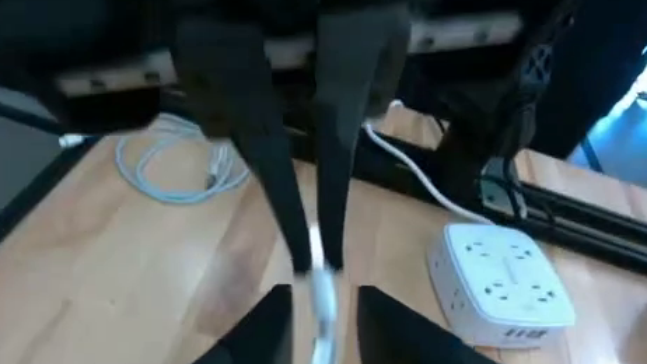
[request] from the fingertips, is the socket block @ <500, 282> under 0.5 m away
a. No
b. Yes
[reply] b. Yes
